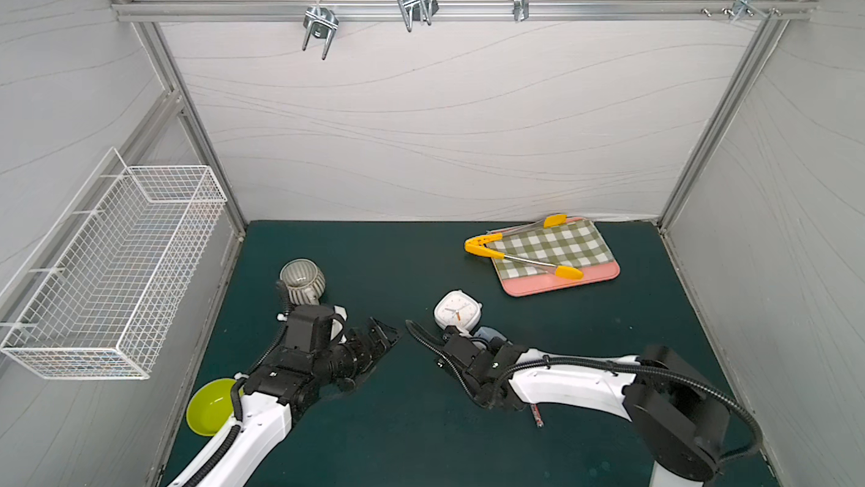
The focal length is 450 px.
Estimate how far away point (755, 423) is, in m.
0.874
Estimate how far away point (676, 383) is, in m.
0.500
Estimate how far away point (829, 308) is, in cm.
76.6
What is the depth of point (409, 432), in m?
0.873
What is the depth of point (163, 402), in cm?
91.5
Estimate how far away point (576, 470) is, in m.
0.829
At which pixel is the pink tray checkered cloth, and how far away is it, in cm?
(536, 258), 115.8 cm
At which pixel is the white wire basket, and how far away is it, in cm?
(104, 292), 69.6 cm
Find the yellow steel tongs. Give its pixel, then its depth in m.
(478, 245), 1.157 m
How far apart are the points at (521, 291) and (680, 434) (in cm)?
62.5
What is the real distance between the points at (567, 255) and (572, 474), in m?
0.543
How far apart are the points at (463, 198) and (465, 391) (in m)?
0.634
